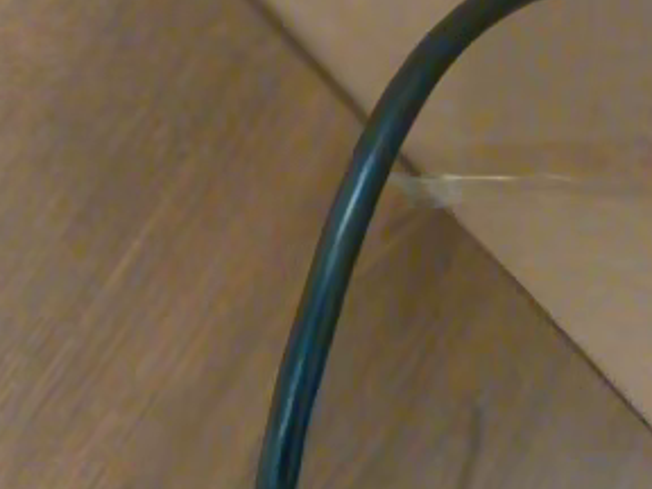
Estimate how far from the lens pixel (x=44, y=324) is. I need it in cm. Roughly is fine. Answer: 26 cm
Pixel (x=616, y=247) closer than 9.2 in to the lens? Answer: No
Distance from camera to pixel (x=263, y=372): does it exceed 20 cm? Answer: Yes
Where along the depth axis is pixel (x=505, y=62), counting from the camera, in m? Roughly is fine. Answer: 0.27 m
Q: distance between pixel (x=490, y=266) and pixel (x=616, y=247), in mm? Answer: 76 mm
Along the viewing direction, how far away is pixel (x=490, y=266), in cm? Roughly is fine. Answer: 40 cm
